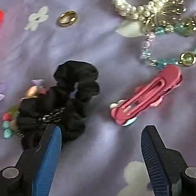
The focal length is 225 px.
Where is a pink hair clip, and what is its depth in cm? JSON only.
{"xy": [149, 95], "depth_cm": 15.7}
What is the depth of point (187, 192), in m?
0.069
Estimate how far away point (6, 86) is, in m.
0.250
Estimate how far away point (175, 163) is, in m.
0.082
